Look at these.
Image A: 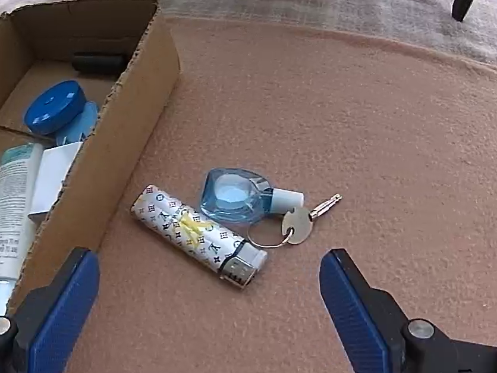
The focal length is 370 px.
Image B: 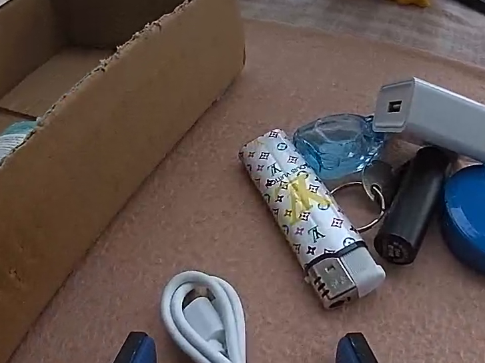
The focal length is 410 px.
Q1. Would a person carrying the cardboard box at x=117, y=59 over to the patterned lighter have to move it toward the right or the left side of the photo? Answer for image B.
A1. right

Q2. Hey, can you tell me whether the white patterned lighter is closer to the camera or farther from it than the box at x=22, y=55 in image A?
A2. closer

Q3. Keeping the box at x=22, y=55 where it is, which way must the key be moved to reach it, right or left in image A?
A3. left

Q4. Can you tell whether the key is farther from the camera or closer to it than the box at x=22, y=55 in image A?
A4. closer

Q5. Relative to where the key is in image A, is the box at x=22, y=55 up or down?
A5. up

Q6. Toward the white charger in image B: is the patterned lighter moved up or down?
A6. up

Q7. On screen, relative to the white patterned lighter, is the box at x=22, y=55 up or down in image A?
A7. up

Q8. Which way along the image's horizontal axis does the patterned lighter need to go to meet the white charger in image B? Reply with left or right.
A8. right

